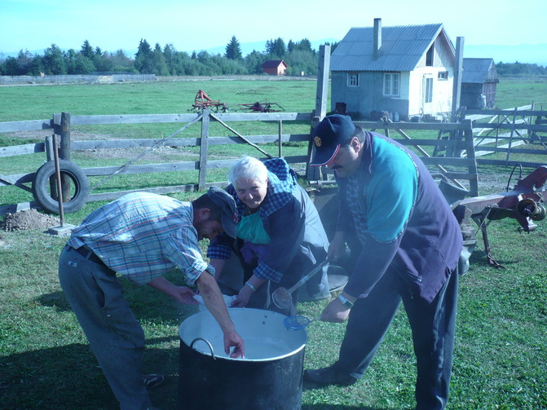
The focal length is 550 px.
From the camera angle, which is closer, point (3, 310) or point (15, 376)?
point (15, 376)

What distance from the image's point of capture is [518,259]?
6.28 meters

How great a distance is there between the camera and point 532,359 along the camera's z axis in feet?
13.5

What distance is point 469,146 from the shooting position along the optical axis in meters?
9.46

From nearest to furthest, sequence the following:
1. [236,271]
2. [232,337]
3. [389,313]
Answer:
1. [232,337]
2. [389,313]
3. [236,271]

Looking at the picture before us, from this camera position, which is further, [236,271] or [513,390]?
[236,271]

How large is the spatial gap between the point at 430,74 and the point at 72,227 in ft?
82.0

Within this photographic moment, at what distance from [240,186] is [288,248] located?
552mm

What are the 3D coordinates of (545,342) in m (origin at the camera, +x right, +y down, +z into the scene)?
(2.15, 1.09, 4.35)

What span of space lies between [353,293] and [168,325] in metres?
2.13

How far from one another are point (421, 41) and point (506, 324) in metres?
25.7

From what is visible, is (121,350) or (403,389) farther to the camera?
(403,389)

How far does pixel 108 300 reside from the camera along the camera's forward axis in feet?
9.64

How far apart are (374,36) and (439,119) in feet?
18.5

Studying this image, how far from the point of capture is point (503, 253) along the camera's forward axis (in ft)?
21.3

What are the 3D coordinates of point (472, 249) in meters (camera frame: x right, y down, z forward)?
(2.13, 0.47, 5.88)

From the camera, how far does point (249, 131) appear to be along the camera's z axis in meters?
19.2

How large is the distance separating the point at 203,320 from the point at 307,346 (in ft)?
4.23

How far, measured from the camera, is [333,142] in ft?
9.23

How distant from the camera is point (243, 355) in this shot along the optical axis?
2.77 metres

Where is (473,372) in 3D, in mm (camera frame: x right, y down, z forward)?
(1425, 1192, 3929)

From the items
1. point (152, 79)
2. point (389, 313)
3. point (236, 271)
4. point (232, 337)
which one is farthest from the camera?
point (152, 79)

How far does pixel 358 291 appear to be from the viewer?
2.97 metres
